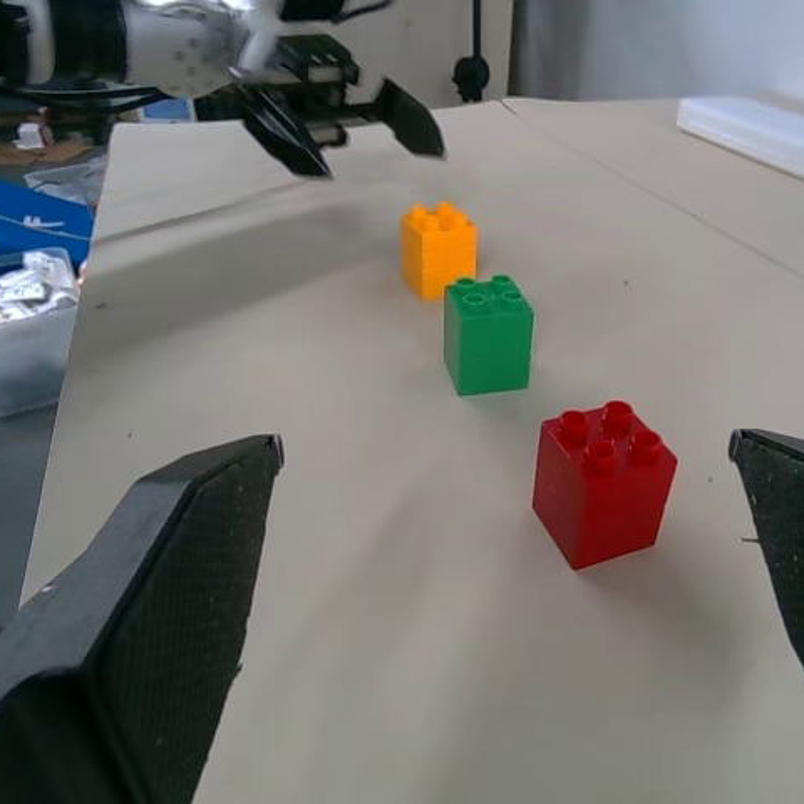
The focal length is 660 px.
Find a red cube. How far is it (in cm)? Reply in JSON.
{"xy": [607, 469], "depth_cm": 18.6}
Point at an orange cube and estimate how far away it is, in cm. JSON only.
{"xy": [439, 238], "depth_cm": 33.2}
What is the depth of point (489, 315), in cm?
26.3
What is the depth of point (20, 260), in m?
1.466
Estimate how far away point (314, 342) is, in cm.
31.1
